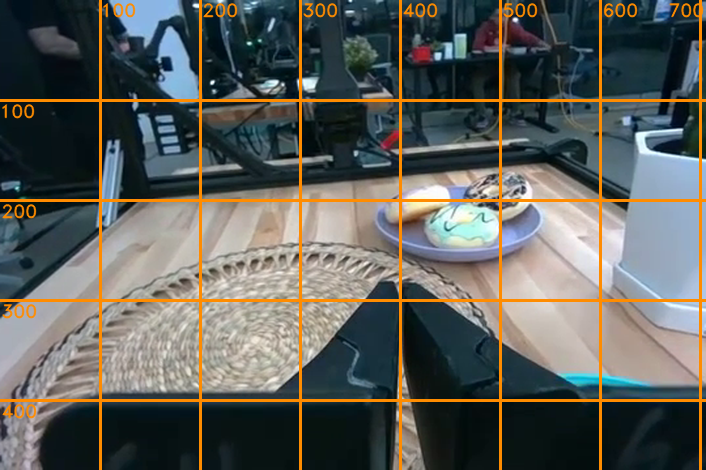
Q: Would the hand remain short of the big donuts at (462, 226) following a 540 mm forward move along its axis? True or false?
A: False
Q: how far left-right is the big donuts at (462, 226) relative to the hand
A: Around 93 mm right.
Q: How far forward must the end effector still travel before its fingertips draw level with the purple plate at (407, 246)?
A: Roughly 335 mm ahead of the tips.
